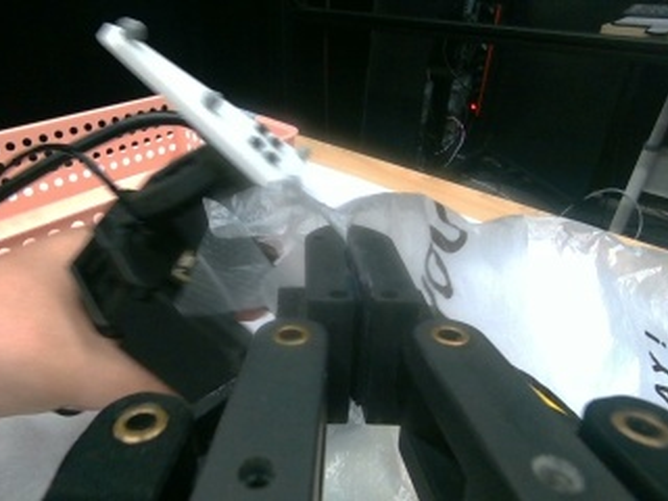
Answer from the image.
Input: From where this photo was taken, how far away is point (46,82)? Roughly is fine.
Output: 102 cm
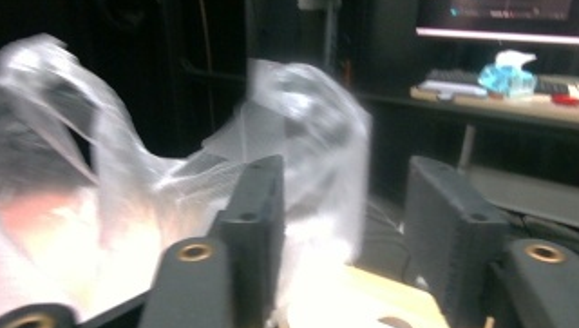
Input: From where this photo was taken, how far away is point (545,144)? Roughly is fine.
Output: 138 cm
